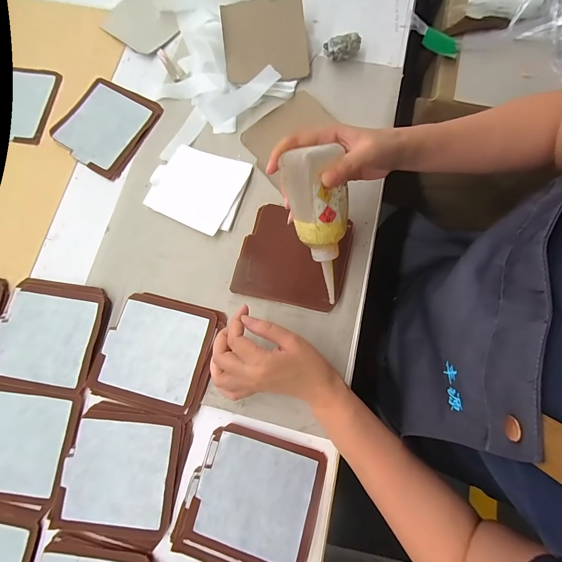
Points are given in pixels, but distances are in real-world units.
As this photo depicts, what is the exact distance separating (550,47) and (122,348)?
76.6cm

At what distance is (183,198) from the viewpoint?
41.0 centimetres

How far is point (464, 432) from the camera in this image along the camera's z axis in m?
0.225

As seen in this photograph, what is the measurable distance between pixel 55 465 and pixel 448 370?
1.452 feet

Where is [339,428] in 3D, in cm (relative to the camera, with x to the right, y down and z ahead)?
(6.2, 15.7, 30.8)

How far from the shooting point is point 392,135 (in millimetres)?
306

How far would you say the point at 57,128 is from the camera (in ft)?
1.445

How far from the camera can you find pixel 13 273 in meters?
0.400

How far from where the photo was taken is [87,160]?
0.429 meters

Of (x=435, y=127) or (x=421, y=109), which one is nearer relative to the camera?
(x=435, y=127)

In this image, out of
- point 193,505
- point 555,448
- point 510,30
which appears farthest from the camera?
point 510,30

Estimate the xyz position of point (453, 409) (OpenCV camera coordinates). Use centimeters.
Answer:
(14.2, 10.5, 24.0)

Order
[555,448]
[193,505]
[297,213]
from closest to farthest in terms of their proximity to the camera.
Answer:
[555,448]
[297,213]
[193,505]

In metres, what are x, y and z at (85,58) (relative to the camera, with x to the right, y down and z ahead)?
(-0.318, -0.363, 0.474)

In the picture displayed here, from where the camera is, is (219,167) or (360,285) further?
(219,167)

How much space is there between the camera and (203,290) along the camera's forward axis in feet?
1.278

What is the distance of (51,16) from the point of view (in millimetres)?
485

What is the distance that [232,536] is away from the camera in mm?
320

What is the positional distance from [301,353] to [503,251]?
0.206 meters

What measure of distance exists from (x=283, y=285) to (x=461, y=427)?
9.10 inches

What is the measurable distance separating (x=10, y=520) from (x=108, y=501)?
0.110 m

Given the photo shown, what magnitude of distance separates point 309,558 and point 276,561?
0.036 m

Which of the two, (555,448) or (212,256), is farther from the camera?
(212,256)
